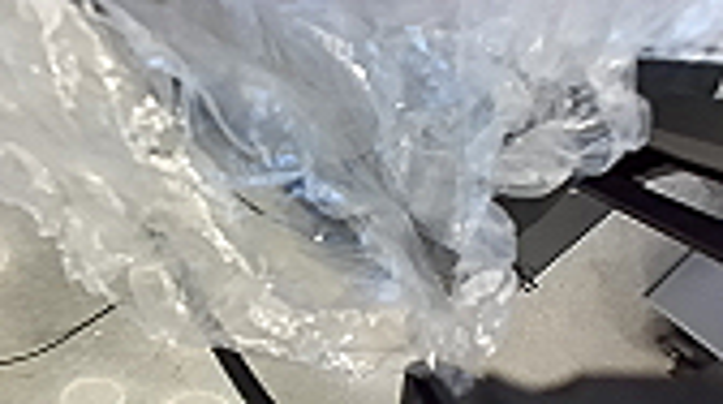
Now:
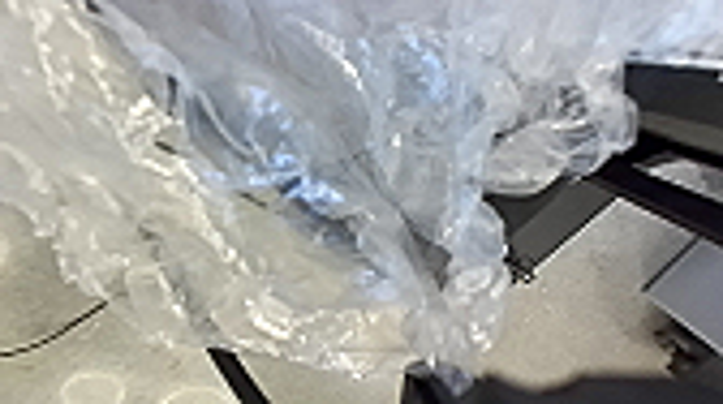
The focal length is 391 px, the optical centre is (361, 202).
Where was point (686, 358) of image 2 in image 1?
[688, 364]
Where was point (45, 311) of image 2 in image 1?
[46, 319]
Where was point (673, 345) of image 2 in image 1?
[674, 351]
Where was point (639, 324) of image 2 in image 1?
[640, 329]
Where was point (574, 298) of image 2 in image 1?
[575, 304]
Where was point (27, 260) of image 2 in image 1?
[29, 268]
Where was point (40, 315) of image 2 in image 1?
[41, 324]
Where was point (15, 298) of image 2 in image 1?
[16, 306]
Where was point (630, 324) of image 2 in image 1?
[632, 329]
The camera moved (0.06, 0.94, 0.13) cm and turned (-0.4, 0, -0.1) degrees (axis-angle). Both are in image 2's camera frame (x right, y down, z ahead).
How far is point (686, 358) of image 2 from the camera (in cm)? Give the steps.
In image 1: (688, 364)
Lens distortion: small
With the camera's turn undone = (688, 364) rotated by (0.4, 0, 0.1) degrees = (687, 361)
Parallax in y = 361 - 358 = 3 px, too small to triangulate
Estimated depth ~ 126.0 cm
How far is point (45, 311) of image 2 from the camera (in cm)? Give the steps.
In image 1: (46, 319)
Lens distortion: small
With the camera's turn undone = (46, 319) rotated by (0.4, 0, 0.1) degrees = (46, 315)
Parallax in y = 315 - 311 = 4 px, too small to triangulate
Estimated depth ~ 76.8 cm
